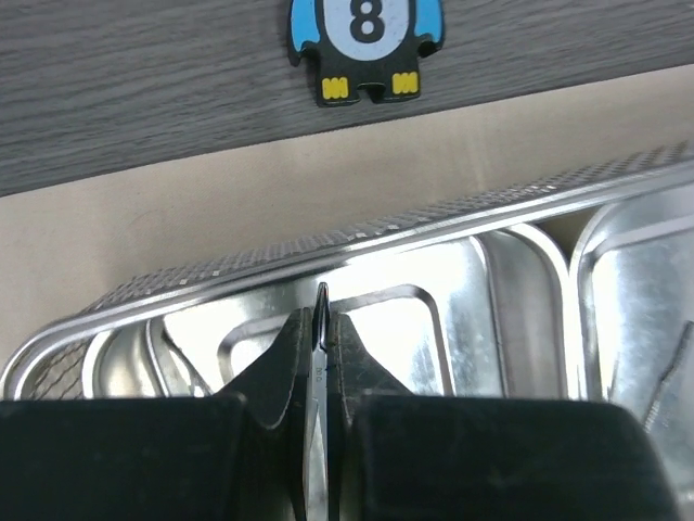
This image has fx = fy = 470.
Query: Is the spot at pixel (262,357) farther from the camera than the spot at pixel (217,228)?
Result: no
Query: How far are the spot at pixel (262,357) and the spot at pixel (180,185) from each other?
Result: 102 millimeters
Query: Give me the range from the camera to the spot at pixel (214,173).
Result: 177 millimeters
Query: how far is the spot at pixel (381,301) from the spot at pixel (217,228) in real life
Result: 72 millimeters
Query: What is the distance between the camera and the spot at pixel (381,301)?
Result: 195 millimeters
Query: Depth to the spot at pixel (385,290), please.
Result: 194 millimeters
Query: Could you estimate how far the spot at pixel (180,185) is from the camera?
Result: 177 millimeters
